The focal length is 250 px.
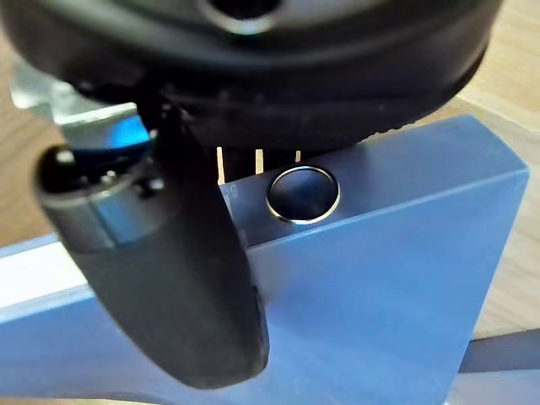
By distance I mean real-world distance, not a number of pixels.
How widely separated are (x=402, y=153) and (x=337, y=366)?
111 millimetres

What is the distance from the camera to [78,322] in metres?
0.084

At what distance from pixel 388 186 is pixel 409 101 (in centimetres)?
3.1

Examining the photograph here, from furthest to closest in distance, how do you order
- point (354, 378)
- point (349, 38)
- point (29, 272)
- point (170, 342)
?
point (354, 378), point (29, 272), point (170, 342), point (349, 38)

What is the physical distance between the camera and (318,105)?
51 mm

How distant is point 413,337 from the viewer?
0.423ft

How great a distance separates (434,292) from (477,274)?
1.9cm

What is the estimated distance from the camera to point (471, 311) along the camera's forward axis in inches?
4.95

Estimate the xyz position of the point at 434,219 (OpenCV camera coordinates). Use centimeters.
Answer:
(5.1, 0.5, 8.3)

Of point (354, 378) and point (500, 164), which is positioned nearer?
point (500, 164)

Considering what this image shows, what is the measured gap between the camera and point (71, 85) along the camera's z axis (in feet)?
0.151

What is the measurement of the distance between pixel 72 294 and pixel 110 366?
0.045 metres

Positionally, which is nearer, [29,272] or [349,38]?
[349,38]

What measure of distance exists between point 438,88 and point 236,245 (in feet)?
0.188

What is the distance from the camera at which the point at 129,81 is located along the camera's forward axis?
0.153ft

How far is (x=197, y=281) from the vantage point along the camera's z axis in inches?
2.26

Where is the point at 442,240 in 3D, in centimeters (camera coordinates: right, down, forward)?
(5.9, 1.3, 9.0)

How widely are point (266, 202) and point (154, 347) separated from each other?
4.8 centimetres

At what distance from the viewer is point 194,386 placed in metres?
0.072

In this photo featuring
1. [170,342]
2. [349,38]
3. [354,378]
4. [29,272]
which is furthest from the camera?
[354,378]

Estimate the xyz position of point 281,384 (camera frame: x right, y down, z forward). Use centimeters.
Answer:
(0.3, 9.3, 13.1)

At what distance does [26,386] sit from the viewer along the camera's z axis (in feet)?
0.354
